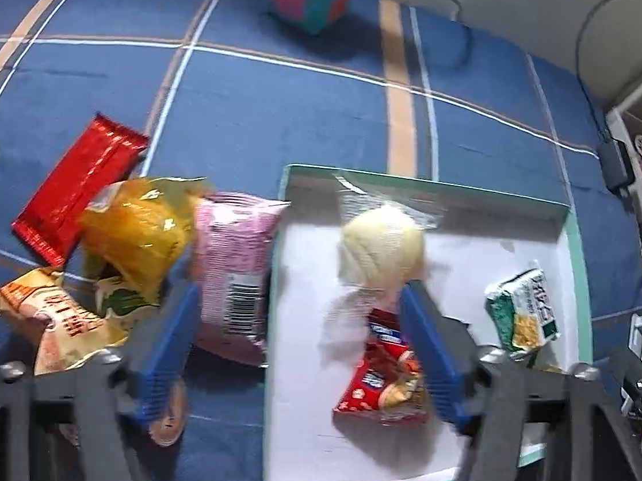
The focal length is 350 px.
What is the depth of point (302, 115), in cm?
29.2
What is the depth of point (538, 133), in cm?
34.9
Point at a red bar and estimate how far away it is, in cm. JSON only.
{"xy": [80, 187], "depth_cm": 22.7}
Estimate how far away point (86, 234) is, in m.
0.187
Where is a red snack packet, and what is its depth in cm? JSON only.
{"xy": [382, 380], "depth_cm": 19.1}
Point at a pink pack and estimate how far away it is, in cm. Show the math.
Location: (233, 265)
Endpoints: (194, 271), (266, 282)
Span in the image = √((266 − 194)² + (282 − 271)²) = 73 px
Physical span ≈ 4.1 cm
Distance = focal length × physical span / span in the image = 350 × 4.1 / 73 = 19.7 cm
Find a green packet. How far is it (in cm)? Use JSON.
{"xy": [522, 310], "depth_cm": 22.3}
